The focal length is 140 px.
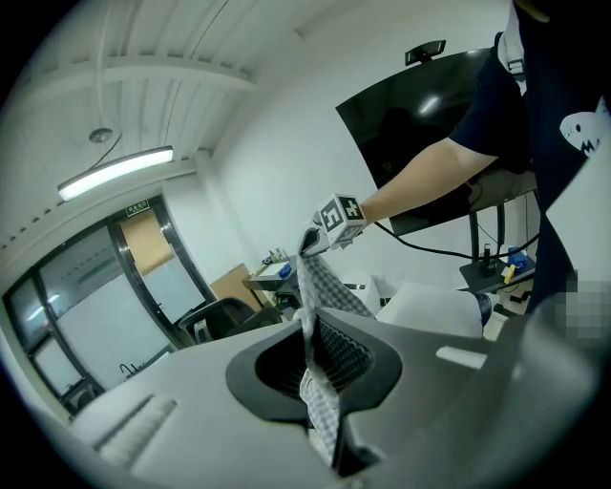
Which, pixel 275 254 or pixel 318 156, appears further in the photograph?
pixel 275 254

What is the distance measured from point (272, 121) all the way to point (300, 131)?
1.192 ft

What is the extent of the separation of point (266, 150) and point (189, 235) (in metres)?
1.612

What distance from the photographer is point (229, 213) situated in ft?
6.574

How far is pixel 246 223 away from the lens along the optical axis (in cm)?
202.8

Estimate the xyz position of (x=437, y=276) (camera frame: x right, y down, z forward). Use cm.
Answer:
(115.9, 32.0, 100.8)

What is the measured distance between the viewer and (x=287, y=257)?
1863 mm

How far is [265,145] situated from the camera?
1.337 m

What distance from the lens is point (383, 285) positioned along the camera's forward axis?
4.372ft

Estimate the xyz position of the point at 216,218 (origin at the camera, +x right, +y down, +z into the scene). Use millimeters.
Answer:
(-1469, -362, 2084)

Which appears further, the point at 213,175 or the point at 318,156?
the point at 213,175

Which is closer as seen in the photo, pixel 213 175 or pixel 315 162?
pixel 315 162

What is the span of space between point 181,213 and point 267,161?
1515 mm

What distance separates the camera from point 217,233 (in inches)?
81.58

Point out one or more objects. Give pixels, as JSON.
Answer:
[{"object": "dark monitor", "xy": [431, 125]}, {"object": "cloth", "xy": [320, 286]}]

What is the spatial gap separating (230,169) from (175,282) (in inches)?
73.95

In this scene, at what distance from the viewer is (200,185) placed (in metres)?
1.950

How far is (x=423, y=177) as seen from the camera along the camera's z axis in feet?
0.782
